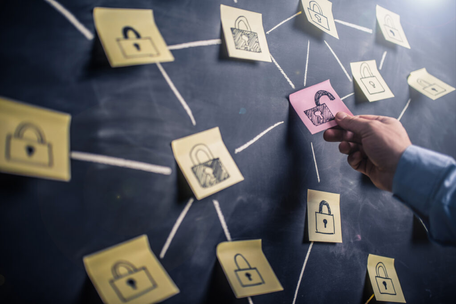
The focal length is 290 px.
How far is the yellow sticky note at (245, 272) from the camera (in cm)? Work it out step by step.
Endpoints: (234, 241), (259, 295)
Actual size ≈ 11.1 cm
Size in the image = sqrt((259 - 234)^2 + (295 - 241)^2) = 60 px
Distance = focal length * actual size / size in the image = 290 * 11.1 / 60 = 53.6 cm
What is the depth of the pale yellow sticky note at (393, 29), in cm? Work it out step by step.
Endpoints: (376, 5), (410, 48)
Actual size ≈ 17.2 cm
Size in the image = sqrt((410 - 376)^2 + (48 - 5)^2) = 55 px
Distance = focal length * actual size / size in the image = 290 * 17.2 / 55 = 90.7 cm
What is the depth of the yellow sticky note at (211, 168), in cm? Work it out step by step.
Endpoints: (192, 134), (220, 191)
Actual size ≈ 11.2 cm
Size in the image = sqrt((220 - 192)^2 + (191 - 134)^2) = 64 px
Distance = focal length * actual size / size in the image = 290 * 11.2 / 64 = 50.8 cm
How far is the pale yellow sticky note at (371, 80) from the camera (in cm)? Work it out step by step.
Endpoints: (359, 61), (380, 100)
Actual size ≈ 12.1 cm
Size in the image = sqrt((380 - 359)^2 + (100 - 61)^2) = 44 px
Distance = focal length * actual size / size in the image = 290 * 12.1 / 44 = 79.8 cm
